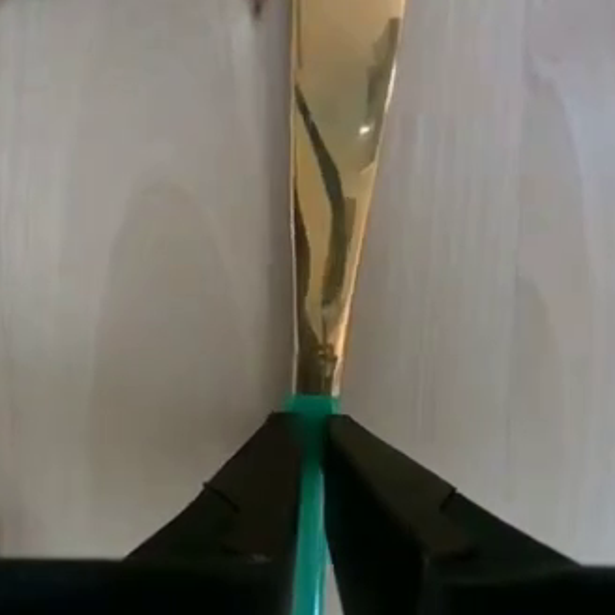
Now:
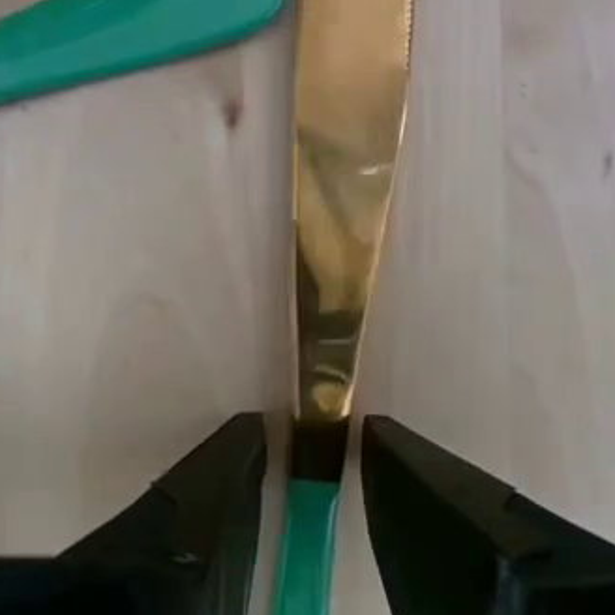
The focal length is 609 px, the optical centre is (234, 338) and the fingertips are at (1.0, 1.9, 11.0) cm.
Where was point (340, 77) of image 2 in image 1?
out of view
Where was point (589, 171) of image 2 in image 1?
[606, 83]
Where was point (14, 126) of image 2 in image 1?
[37, 3]
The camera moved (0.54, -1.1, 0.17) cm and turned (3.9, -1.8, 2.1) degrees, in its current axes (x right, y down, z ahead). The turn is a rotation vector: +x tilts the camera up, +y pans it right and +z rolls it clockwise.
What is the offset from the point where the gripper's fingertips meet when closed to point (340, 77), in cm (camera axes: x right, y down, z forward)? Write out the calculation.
Same point in image 1: out of view, so can't triangulate
Depth ≈ 9.3 cm
Right of the camera = (x − centre x) × depth ÷ focal length = (340 − 234) × 9.3 ÷ 609 = 1.6 cm
Down from the camera = (y − centre y) × depth ÷ focal length = (77 − 338) × 9.3 ÷ 609 = -4.0 cm
From the fingertips = (right, down, depth) − fingertips = (1.6, -4.0, 9.3) − (1.0, 1.9, 11.0) = (0.6, -5.9, -1.7) cm
Between the fingers? no
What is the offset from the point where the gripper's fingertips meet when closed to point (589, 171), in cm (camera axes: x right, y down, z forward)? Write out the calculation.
Same point in image 1: (606, 83)
Lens distortion: small
Without the rotation = (606, 83) rotated by (-3.9, 1.8, -2.1) degrees = (614, 112)
Shift in y = 112 − 171 = -59 px
Pixels from centre = 112 − 338 = -226 px
Depth = (focal length × move down − pixels from centre × move ahead) ÷ shift = (609 × (-1.1) − (-226) × 0.17) ÷ (-59) = (-669.9 − (-38.42)) ÷ (-59) = -631.48 ÷ (-59) = 10.7 cm
Right of the camera = (x − centre x) × depth ÷ focal length = (589 − 234) × 10.7 ÷ 609 = 6.2 cm
Down from the camera = (y − centre y) × depth ÷ focal length = (171 − 338) × 10.7 ÷ 609 = -2.9 cm
From the fingertips = (right, down, depth) − fingertips = (6.2, -2.9, 10.7) − (1.0, 1.9, 11.0) = (5.2, -4.8, -0.3) cm
Between the fingers? no
